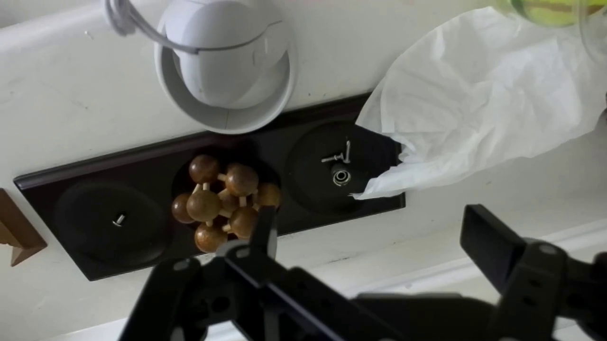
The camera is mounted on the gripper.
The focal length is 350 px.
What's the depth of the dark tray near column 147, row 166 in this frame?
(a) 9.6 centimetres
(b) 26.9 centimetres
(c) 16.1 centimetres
b
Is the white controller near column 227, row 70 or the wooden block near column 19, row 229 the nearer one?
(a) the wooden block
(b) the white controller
b
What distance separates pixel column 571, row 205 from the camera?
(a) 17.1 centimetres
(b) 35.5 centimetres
b
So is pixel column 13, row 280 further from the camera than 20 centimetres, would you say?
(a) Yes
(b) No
a
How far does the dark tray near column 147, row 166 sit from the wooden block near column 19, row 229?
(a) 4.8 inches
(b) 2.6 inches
a
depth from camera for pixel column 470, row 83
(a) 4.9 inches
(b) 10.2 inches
b
